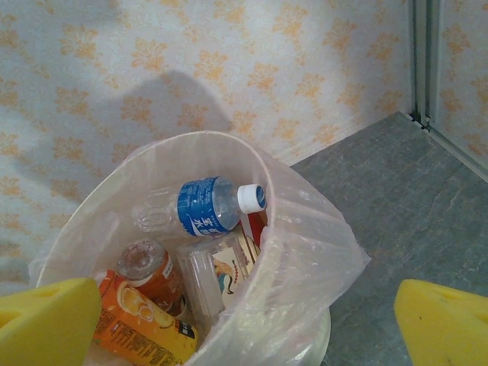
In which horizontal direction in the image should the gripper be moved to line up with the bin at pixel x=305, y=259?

right

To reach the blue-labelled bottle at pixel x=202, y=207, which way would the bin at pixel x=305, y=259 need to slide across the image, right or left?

left

